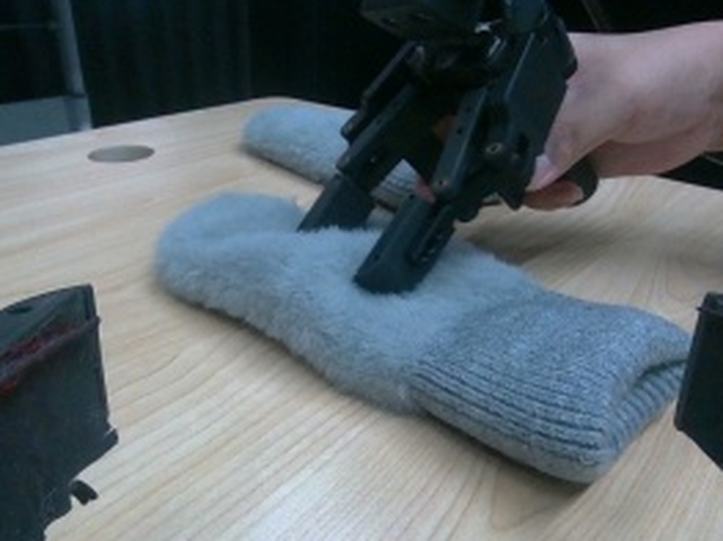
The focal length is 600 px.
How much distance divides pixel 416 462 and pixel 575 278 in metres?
0.159

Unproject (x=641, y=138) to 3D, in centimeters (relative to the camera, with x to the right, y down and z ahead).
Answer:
(12.5, -5.9, 27.5)

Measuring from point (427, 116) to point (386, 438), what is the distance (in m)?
0.150

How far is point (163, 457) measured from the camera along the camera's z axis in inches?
7.01

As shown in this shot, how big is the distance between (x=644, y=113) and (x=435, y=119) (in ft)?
0.291

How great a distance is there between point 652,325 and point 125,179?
1.129ft

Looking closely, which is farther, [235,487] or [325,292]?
[325,292]

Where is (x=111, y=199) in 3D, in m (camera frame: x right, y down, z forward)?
(-0.159, -0.045, 0.374)

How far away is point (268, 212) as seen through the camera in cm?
28.8

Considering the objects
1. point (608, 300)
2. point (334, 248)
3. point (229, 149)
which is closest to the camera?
point (334, 248)

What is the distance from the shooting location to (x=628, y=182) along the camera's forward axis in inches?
17.63

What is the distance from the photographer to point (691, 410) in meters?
0.092

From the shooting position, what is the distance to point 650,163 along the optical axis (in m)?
0.298

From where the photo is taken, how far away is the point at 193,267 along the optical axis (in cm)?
24.8

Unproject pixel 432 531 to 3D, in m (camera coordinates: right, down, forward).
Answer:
(0.019, 0.071, 0.159)

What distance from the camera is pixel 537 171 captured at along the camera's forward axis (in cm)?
25.5

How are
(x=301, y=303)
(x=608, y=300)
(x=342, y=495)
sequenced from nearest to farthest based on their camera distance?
(x=342, y=495)
(x=301, y=303)
(x=608, y=300)

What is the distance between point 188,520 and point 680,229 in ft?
1.088

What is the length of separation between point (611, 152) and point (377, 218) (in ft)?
0.382

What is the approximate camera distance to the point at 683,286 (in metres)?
0.298

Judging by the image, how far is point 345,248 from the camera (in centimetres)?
24.3

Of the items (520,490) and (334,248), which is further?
(334,248)

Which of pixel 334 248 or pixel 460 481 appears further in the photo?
pixel 334 248
